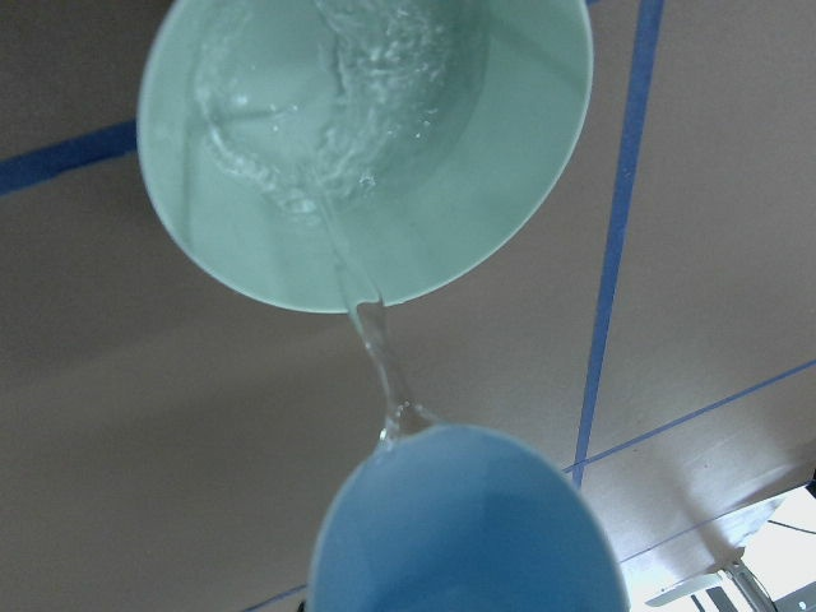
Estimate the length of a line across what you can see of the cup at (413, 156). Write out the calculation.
Real size: about 11.8 cm
Edge pixels: (139, 156), (569, 156)
Size in pixels = 569 - 139 = 430 px
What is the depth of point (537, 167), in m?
0.183
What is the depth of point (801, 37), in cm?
23.7
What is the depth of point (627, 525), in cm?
66.7
